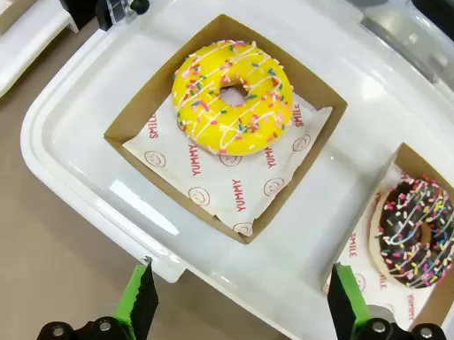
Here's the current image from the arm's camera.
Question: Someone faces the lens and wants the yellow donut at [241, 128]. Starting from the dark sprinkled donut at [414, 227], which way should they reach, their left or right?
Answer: right

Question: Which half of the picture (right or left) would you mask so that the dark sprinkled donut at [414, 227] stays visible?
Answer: left

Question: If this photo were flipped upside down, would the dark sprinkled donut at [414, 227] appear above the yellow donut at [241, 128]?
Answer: yes

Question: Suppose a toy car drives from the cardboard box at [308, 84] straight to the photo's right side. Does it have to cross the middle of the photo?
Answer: no

